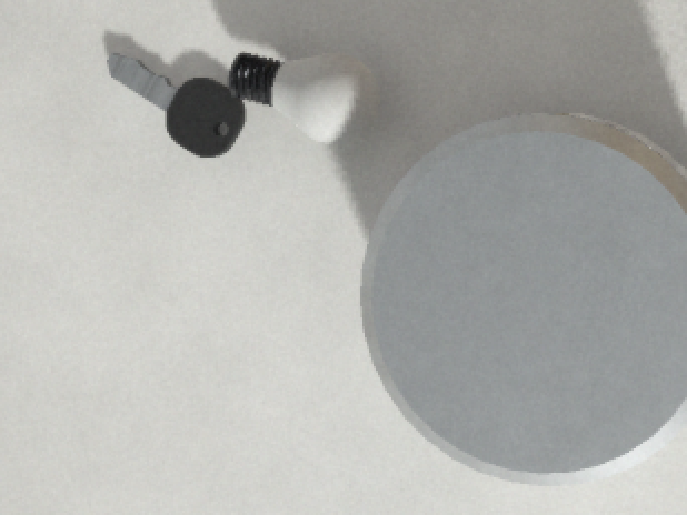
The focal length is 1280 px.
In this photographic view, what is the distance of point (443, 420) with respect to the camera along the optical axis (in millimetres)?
292

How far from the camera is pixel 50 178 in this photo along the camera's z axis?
35.4 cm

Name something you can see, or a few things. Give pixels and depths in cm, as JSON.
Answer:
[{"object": "can", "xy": [548, 298], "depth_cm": 28.2}, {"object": "key", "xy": [185, 107], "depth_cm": 33.6}, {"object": "bulb", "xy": [312, 92], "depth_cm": 30.6}]

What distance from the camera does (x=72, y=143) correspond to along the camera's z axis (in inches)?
13.83

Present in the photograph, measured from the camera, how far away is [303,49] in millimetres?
329

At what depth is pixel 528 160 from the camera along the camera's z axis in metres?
0.28

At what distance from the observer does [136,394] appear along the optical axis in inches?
13.92

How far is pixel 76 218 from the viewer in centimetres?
35.3

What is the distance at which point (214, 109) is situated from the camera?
13.15 inches
